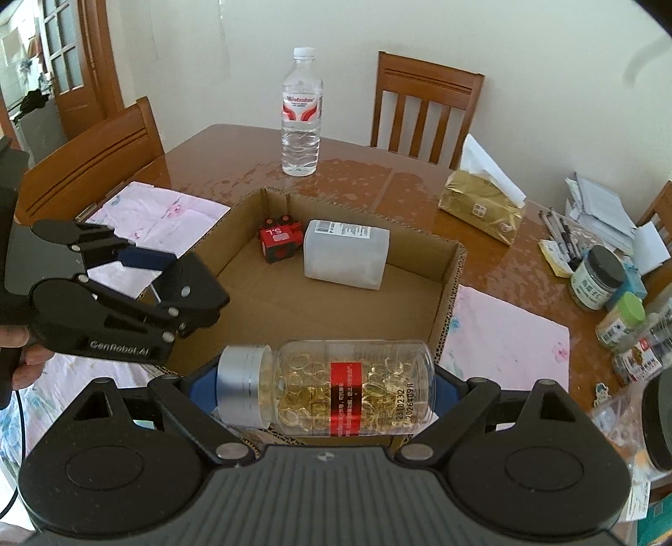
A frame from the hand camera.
- the white container @ column 339, row 253 range from camera (centimetres): 31
- true width of the white container @ column 339, row 253 (centimetres): 8
- measured depth of the box @ column 470, row 198 (centimetres): 42
